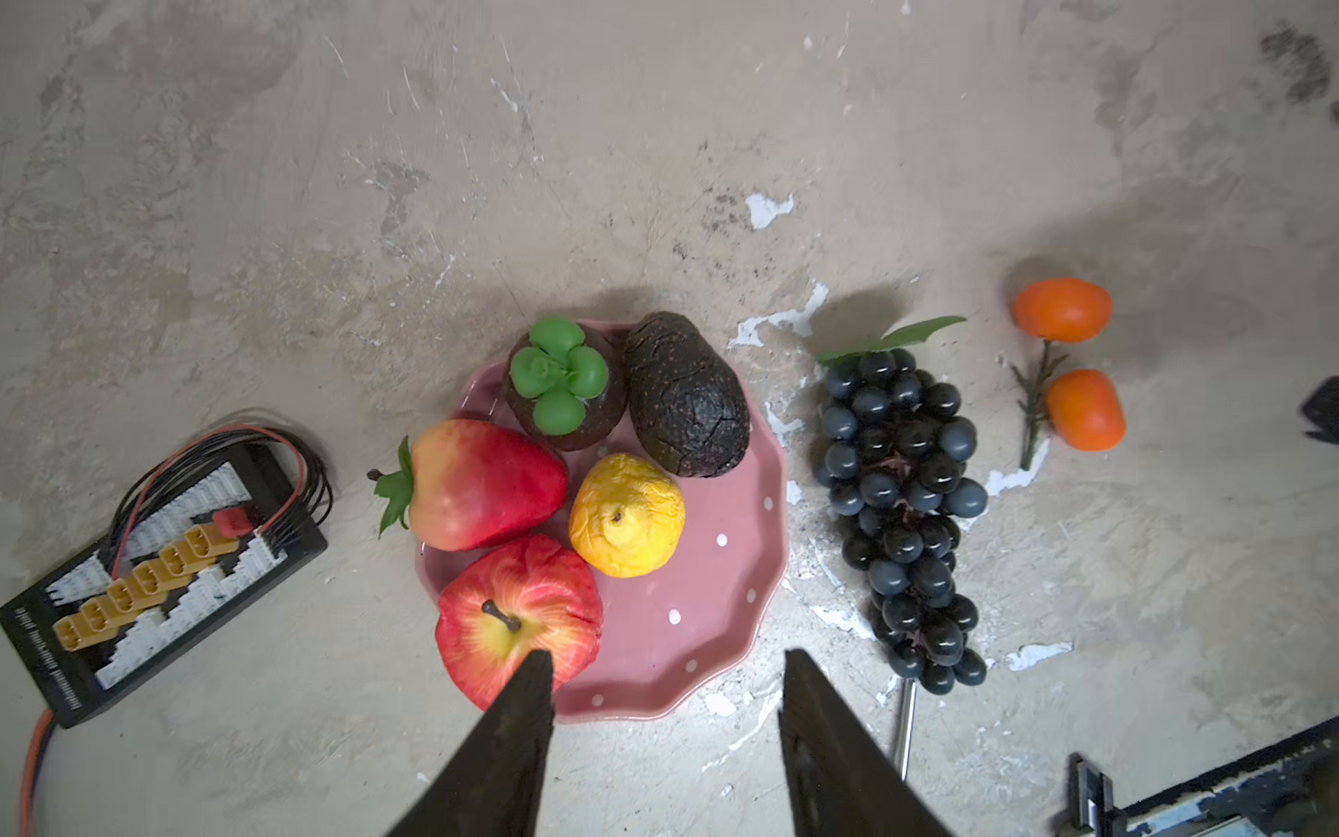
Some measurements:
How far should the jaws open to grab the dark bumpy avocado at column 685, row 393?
5.2 cm.
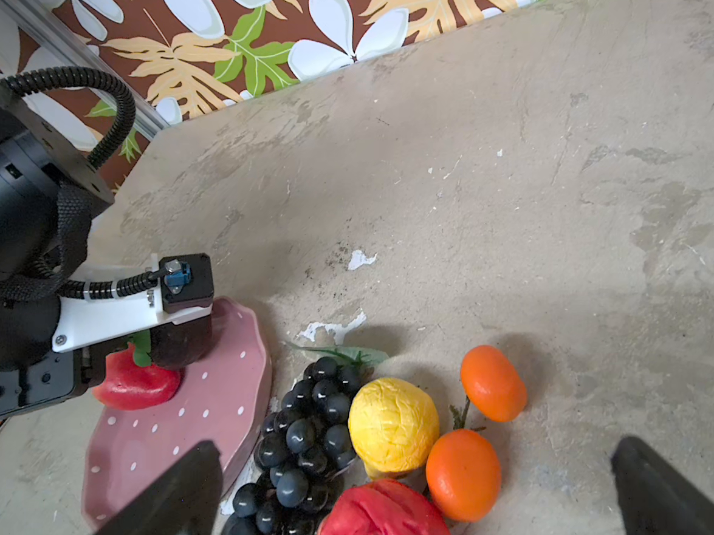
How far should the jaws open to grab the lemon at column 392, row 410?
5.3 cm.
